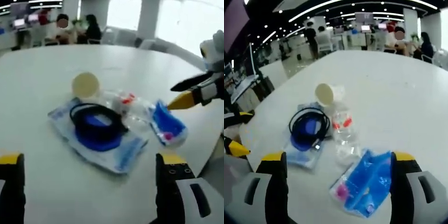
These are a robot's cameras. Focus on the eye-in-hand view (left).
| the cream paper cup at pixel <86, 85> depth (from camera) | 30.3 cm |
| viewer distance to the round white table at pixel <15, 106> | 26.5 cm |
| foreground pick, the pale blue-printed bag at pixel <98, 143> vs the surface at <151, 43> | The pale blue-printed bag at pixel <98, 143> |
